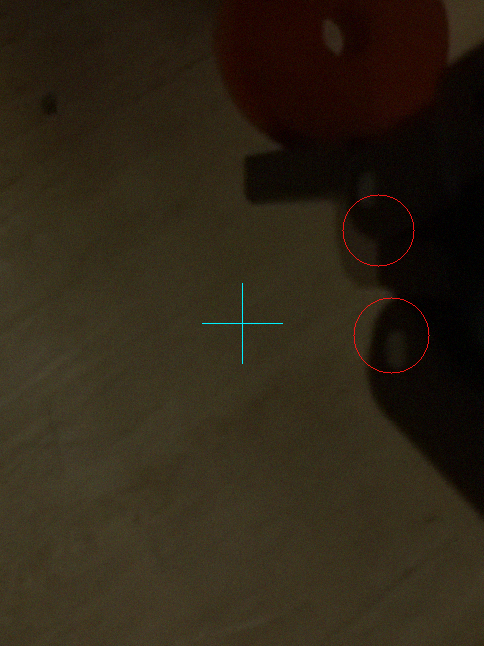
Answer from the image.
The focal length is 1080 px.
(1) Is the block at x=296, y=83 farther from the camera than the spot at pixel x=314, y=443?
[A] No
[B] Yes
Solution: A
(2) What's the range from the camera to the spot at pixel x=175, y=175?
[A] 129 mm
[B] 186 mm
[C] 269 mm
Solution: C
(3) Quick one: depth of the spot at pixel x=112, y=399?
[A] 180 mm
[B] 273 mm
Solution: B
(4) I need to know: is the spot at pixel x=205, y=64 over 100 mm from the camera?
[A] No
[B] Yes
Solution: B
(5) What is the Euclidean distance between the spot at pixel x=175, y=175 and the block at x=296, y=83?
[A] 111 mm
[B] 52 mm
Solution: A
